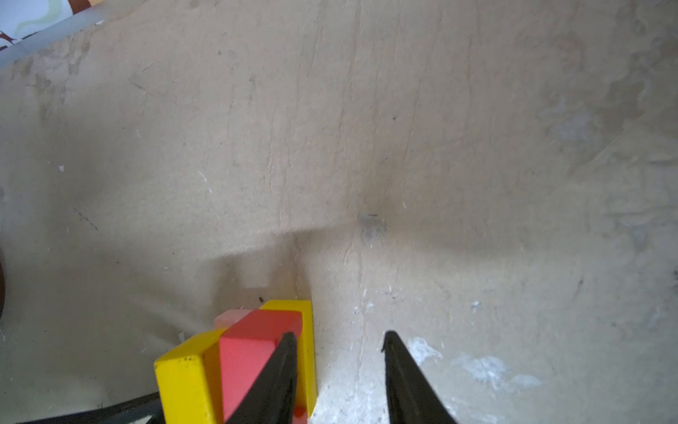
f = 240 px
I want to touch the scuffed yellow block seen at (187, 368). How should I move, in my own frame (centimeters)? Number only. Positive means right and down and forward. [-7.1, 2.7, 0.9]
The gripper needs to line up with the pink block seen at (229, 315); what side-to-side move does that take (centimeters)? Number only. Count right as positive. -6.6
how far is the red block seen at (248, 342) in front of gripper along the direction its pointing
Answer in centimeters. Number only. 1.0
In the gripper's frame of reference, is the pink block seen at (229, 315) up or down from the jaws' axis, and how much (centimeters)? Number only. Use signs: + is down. 3.4
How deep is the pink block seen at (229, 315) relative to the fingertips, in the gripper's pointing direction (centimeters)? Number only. 4.5
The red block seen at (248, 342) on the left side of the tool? yes
